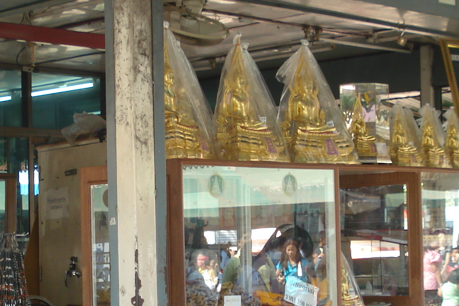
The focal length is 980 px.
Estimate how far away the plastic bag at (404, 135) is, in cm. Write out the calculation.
Edge pixels: (406, 107), (405, 166)
Physical size ~ 37.7 cm
Size in pixels = sqrt((406 - 405)**2 + (166 - 107)**2) = 59 px
Depth = focal length * physical size / size in pixels = 980 * 37.7 / 59 = 626.2 cm
